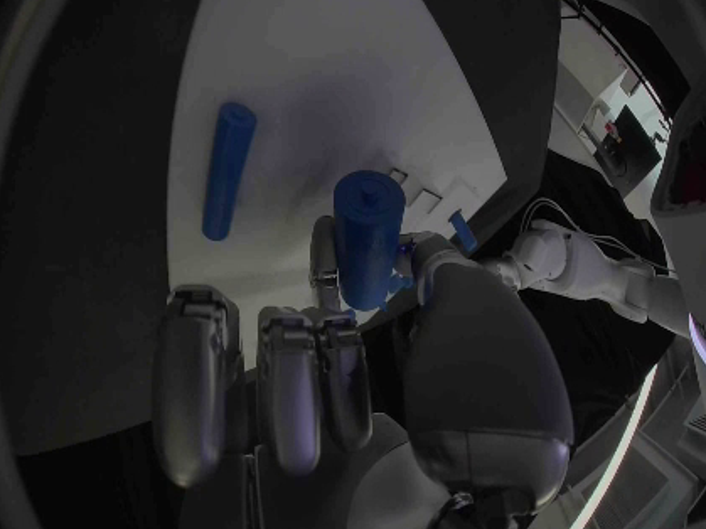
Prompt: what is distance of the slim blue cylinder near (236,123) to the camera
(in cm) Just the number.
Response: 6.1

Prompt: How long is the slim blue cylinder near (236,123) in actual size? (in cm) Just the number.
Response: 4.8

